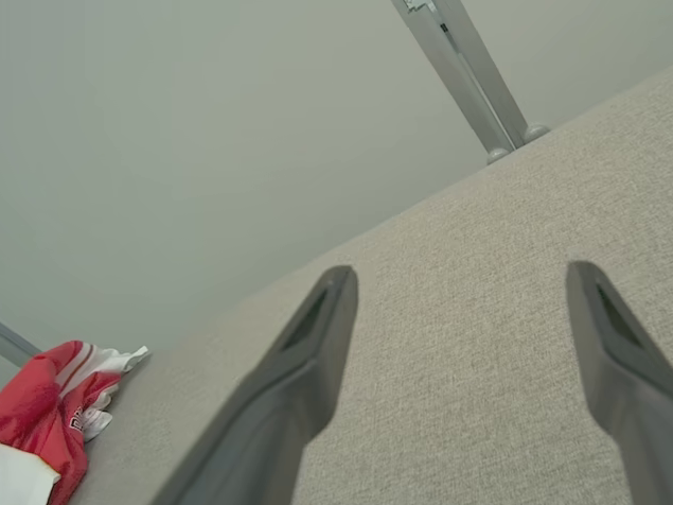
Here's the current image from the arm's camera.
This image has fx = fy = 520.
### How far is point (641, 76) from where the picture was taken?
65.9 cm

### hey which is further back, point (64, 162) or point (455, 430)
Point (64, 162)

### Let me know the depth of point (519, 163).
41.6 cm

